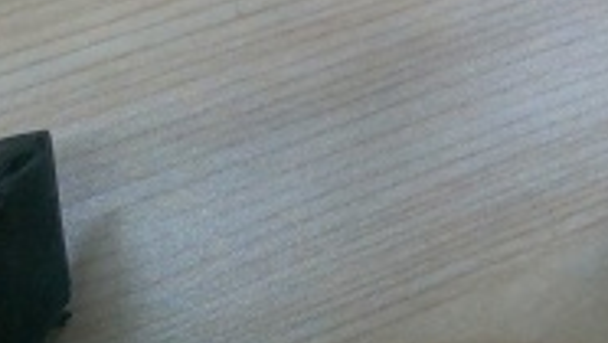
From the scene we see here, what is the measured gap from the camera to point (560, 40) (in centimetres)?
12.1

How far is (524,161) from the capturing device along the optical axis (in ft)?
0.37

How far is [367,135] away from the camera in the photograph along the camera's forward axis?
116mm

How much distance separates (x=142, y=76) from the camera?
12.1 cm

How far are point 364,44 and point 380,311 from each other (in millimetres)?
46

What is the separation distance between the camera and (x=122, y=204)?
0.11 meters

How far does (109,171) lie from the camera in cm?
11.5

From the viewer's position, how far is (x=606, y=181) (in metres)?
0.11

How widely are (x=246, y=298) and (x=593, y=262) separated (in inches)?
2.09

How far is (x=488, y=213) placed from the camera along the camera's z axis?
0.364ft

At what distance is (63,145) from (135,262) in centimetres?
2.3

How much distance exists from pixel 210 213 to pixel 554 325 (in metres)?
0.06

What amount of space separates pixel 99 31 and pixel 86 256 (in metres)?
0.04

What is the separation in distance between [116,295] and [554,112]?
7.6cm

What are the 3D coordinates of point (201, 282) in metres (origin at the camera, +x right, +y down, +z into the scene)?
(-0.015, 0.017, 0.109)

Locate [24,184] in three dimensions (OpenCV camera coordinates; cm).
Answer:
(-3.0, 0.1, 7.8)

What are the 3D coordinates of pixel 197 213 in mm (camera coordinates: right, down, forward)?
(-17, 7, 113)

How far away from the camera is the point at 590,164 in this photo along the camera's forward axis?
11.3 cm
